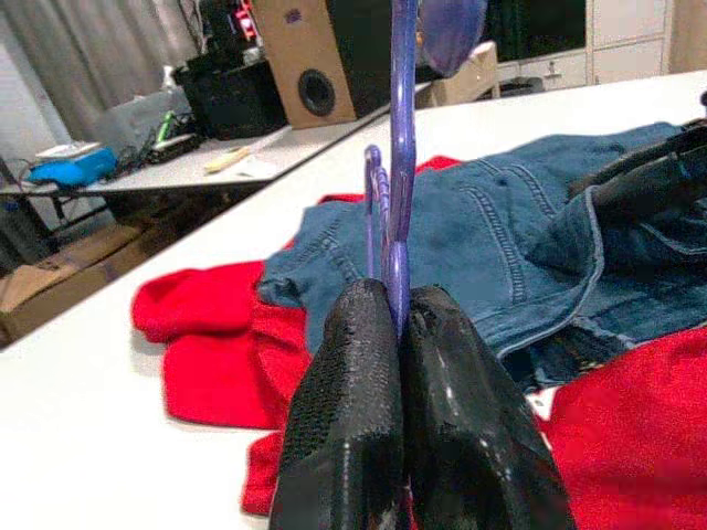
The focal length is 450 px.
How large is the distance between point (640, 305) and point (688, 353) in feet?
0.141

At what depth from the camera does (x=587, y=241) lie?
0.794 ft

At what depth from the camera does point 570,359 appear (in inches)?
8.87

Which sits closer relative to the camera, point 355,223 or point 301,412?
point 301,412

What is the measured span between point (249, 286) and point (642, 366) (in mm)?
303

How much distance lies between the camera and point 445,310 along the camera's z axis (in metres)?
0.078

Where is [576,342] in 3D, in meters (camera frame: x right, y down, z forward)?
(0.110, 0.038, 0.233)

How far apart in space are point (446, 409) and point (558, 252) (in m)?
0.230

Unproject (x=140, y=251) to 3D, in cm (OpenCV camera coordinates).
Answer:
(-58.1, -4.4, 119.5)

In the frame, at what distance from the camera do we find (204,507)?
0.818ft

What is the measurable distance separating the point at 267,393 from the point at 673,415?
217 mm

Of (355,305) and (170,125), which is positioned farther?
(170,125)

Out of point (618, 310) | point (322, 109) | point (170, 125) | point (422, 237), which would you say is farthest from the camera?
point (170, 125)

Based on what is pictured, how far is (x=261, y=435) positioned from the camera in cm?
28.3

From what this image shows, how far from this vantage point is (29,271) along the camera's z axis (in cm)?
117.3

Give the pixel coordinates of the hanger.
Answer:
(399,133)

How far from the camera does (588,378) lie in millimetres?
204

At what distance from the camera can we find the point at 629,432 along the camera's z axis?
175mm
